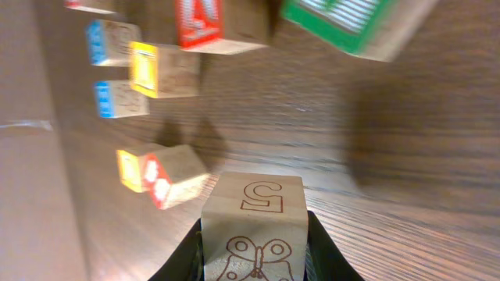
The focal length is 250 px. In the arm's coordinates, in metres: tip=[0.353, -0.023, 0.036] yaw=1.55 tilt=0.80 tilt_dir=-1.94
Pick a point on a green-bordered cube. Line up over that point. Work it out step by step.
Green-bordered cube: pixel (369, 26)
Where the gripper would land: (307, 197)
Offset right in the image ≈ 0.034 m
Offset up in the image ≈ 0.069 m
Image right, in the arm's axes = (cos(yaw), sin(yaw)) = (cos(1.55), sin(1.55)) = (0.021, 1.000)
Image up, in the arm's axes = (-sin(yaw), cos(yaw)) = (-1.000, 0.021)
Move = offset right · image right + offset up · image up = 0.034 · (0.021, 1.000) + 0.069 · (-1.000, 0.021) = (-0.068, 0.035) m
New position = tip + move = (0.353, -0.023) + (-0.068, 0.035) = (0.285, 0.012) m
Distance to move = √((-0.068)² + 0.035²) = 0.076 m
Lined up already (within 0.02 m)? 0.076 ≥ 0.02, so no
